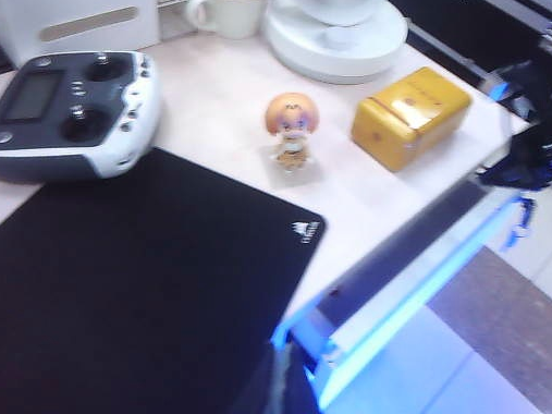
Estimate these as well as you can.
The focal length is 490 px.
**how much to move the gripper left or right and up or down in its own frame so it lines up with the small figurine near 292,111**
left 1.2 inches; down 4.8 inches

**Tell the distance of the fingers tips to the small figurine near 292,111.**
15.9 inches

